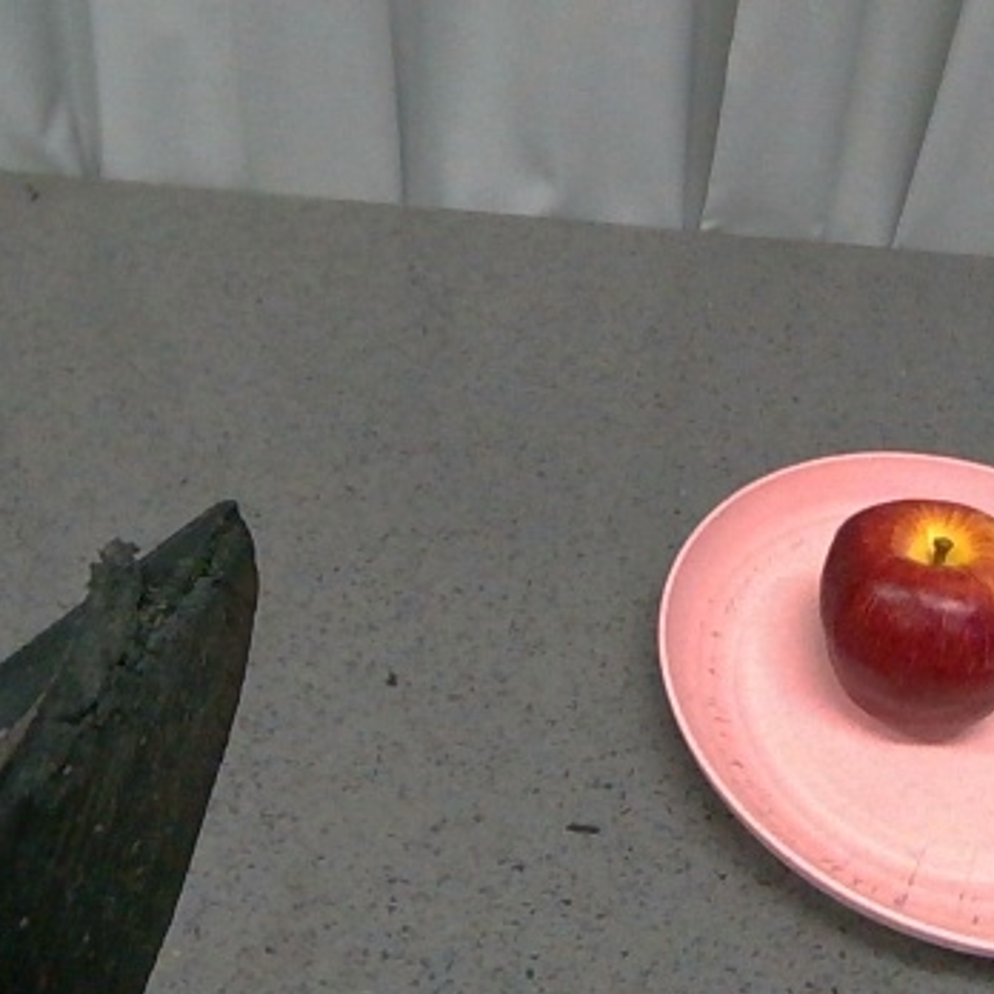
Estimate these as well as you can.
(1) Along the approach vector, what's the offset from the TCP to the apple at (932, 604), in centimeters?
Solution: 20.9 cm.
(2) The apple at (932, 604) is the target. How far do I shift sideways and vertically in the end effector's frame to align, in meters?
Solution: Right 0.097 m, down 0.204 m.
